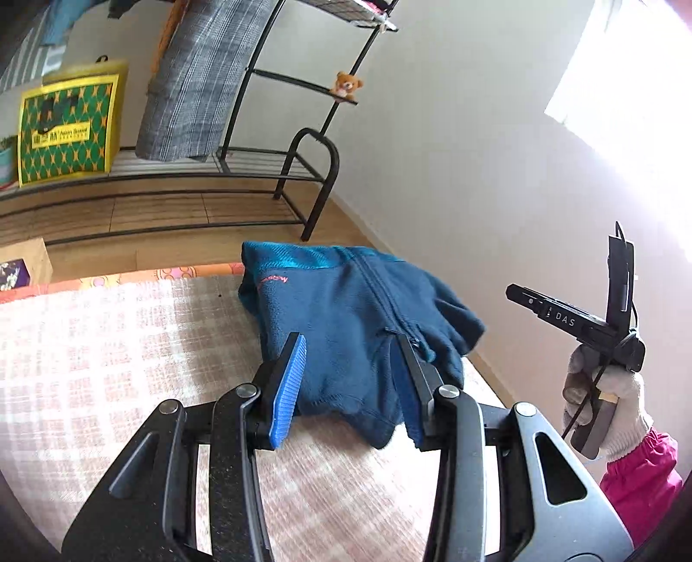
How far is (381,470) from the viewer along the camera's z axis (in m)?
0.235

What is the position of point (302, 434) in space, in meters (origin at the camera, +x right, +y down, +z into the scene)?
(-0.045, 0.162, 0.238)

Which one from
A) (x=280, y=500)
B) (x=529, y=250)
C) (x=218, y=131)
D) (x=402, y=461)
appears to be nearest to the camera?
(x=280, y=500)

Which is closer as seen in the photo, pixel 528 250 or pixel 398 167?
pixel 528 250

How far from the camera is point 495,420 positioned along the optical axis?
65 mm

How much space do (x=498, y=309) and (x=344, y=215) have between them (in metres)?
0.891

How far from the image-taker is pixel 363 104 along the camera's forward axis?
1160 mm

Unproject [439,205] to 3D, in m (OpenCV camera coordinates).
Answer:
(0.371, -0.286, 0.990)

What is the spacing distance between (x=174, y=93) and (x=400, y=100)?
98.5 centimetres

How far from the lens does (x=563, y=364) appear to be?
2.211ft

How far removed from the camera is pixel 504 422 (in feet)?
0.210

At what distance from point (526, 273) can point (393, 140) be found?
2.634ft

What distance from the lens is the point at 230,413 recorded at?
0.064m

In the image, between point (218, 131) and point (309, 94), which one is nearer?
point (218, 131)

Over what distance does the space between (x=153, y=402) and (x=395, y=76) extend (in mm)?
1419

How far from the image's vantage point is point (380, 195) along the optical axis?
119.7 centimetres

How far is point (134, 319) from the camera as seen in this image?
226 mm
